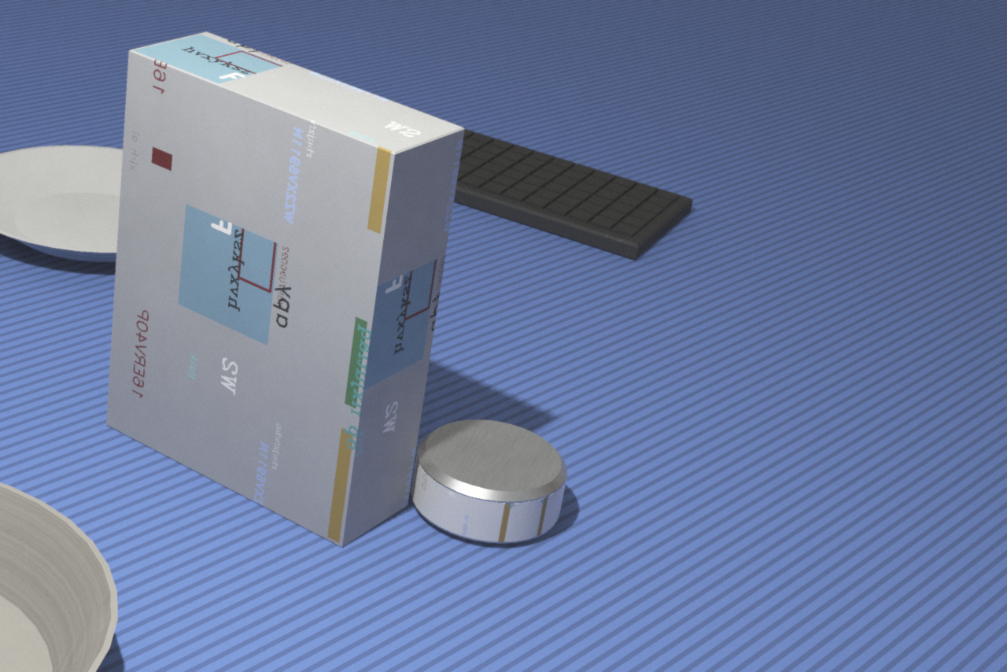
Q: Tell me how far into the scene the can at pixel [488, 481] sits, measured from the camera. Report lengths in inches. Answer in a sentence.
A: The camera is 37.3 inches from the can at pixel [488, 481].
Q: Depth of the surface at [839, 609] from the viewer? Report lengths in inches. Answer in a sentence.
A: I'd say 37.5 inches.
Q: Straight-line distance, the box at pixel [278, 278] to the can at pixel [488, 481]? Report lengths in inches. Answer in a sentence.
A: That's roughly 6.3 inches.
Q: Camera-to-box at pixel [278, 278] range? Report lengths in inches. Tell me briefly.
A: 35.4 inches, roughly.
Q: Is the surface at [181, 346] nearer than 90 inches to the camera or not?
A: yes
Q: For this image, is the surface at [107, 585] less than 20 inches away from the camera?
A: no
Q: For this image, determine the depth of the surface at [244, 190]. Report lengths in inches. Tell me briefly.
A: 35.1 inches.
